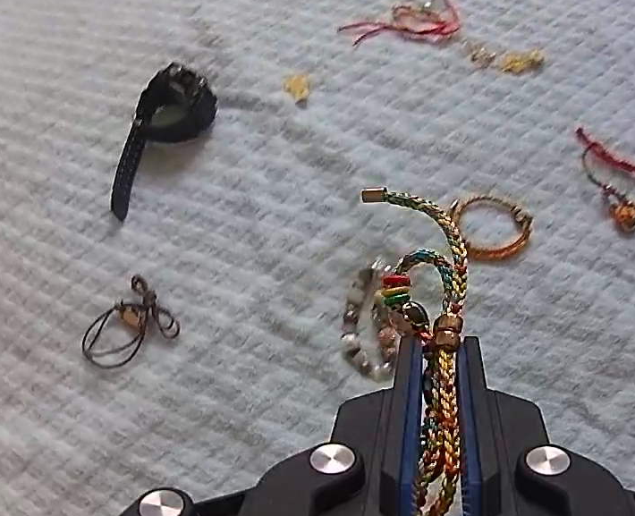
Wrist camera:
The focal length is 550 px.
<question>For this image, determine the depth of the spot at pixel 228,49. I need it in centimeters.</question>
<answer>48.0 centimeters</answer>
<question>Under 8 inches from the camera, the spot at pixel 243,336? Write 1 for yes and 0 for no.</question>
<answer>0</answer>
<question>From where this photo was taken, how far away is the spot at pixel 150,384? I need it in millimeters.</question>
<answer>362 millimeters</answer>
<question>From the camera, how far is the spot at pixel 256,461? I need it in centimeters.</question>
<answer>33.4 centimeters</answer>
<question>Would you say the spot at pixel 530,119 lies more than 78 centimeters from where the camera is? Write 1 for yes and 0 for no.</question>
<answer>0</answer>
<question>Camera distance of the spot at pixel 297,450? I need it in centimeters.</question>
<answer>33.2 centimeters</answer>
